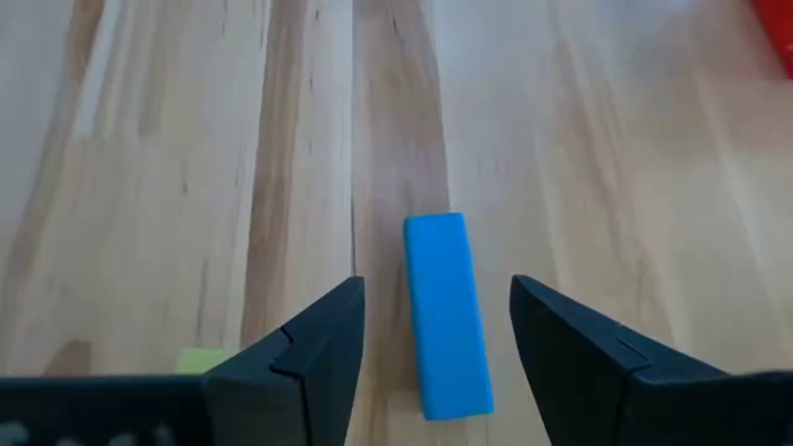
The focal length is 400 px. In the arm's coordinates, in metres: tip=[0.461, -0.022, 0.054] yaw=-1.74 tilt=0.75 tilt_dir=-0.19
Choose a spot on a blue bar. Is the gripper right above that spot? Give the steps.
Blue bar: pixel (441, 315)
Where the gripper would land: (428, 317)
Offset right in the picture ≈ 0.005 m
Offset up in the picture ≈ 0.001 m
Picture right, in the arm's axes = (cos(yaw), sin(yaw)) = (cos(-1.74), sin(-1.74)) = (-0.168, -0.986)
Picture up, in the arm's axes = (-sin(yaw), cos(yaw)) = (0.986, -0.168)
Move = offset right · picture right + offset up · picture up = 0.005 · (-0.168, -0.986) + 0.001 · (0.986, -0.168) = (0.000, -0.005) m
Goal = tip + move = (0.461, -0.022) + (0.000, -0.005) = (0.461, -0.027) m
Distance to move = √(0.000² + (-0.005)²) = 0.005 m
Lined up (within 0.02 m)? 0.005 < 0.02, so yes
